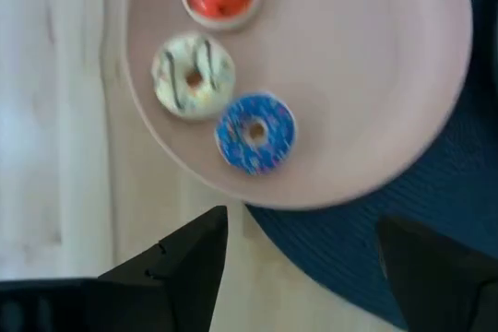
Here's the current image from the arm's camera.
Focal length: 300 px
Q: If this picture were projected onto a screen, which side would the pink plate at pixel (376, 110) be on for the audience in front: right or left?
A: Right.
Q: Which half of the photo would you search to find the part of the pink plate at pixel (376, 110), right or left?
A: Right.
